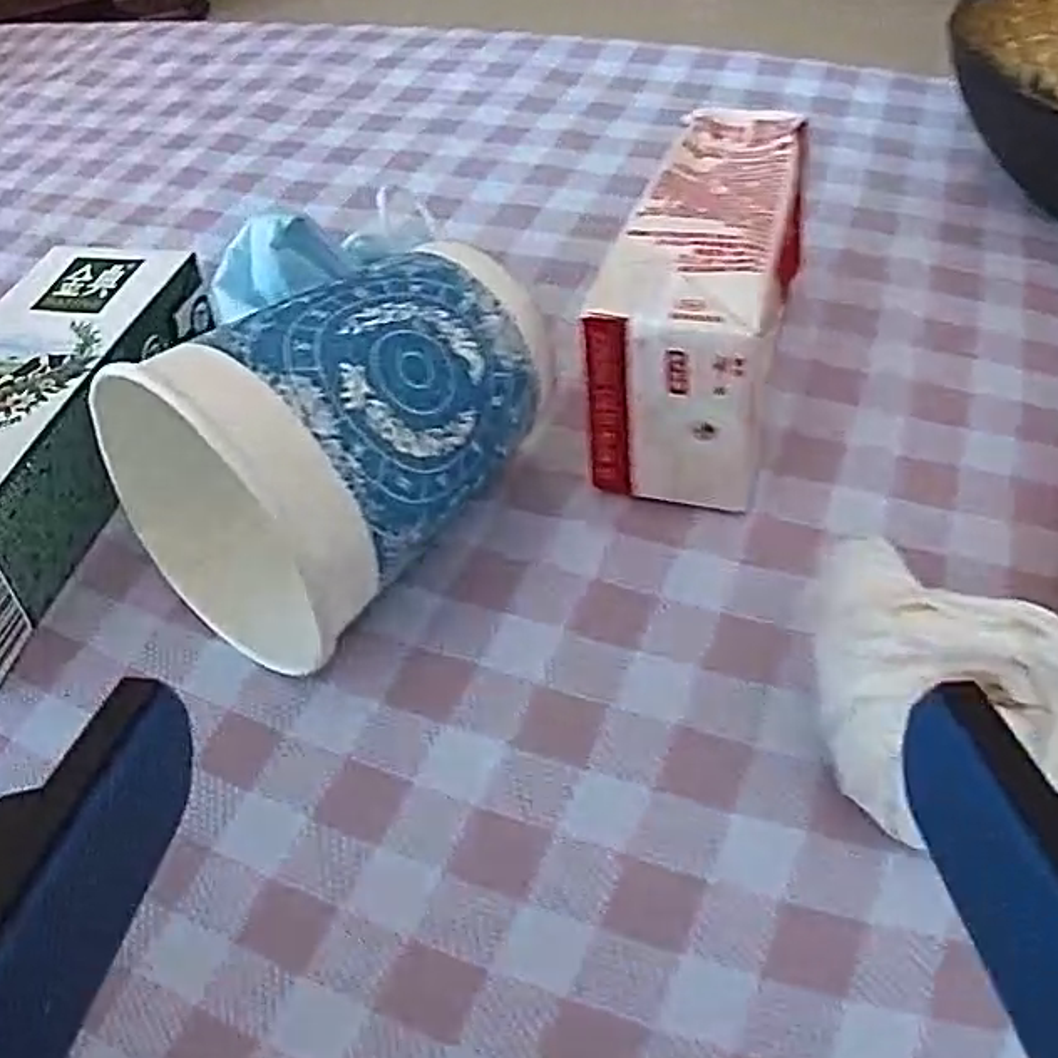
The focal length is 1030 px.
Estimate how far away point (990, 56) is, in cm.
28.4
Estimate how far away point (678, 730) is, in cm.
18.9
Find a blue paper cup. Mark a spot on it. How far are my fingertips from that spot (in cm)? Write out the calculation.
Where the fingertips would meet: pixel (553, 694), depth ≈ 12.9 cm
Blue paper cup: pixel (303, 446), depth ≈ 17.6 cm
Ahead = object depth - fingertip depth = 17.6 - 12.9 = 4.7 cm
Right of the fingertips ≈ -4.3 cm
Down from the fingertips ≈ -3.0 cm
Total distance = √(ahead² + right² + down²) = √(4.7² + (-4.3)² + (-3.0)²) = 7.0 cm
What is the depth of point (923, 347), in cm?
26.9
